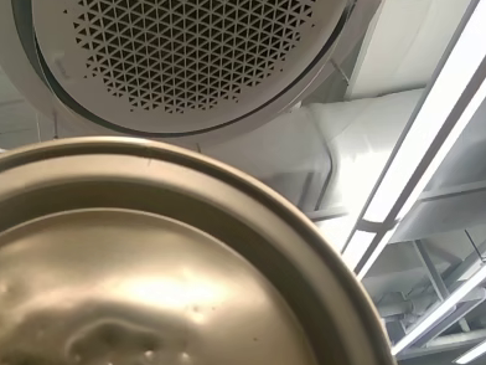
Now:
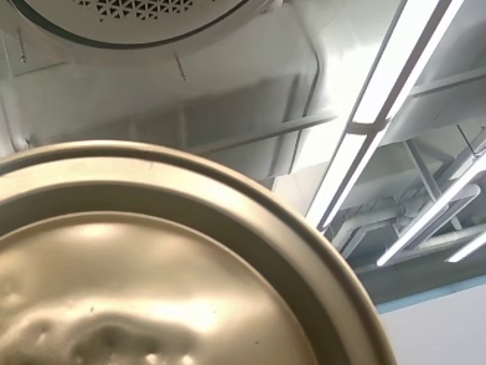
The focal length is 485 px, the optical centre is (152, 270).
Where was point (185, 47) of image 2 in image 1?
[207, 140]
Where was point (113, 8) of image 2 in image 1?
[144, 100]
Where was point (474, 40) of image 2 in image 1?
[480, 154]
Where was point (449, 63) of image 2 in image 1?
[456, 173]
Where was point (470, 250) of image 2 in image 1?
[479, 352]
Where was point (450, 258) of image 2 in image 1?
[458, 359]
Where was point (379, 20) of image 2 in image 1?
[391, 129]
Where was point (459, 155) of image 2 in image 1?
[466, 258]
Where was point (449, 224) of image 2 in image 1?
[457, 324]
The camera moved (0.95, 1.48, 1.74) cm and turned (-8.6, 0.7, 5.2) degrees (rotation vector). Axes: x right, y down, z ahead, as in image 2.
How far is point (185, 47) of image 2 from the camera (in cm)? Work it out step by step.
Match in image 1: (207, 140)
Lens distortion: small
Without the rotation = (207, 140) rotated by (8.6, -0.7, -5.2) degrees = (188, 54)
Disparity in y = 54 - 47 = 7 px, too small to triangulate
Estimated depth: about 141.5 cm
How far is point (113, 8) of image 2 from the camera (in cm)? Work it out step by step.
Match in image 1: (144, 100)
Lens distortion: small
Without the rotation = (144, 100) rotated by (8.6, -0.7, -5.2) degrees = (117, 15)
Disparity in y = 15 - 8 = 7 px, too small to triangulate
Estimated depth: about 123.0 cm
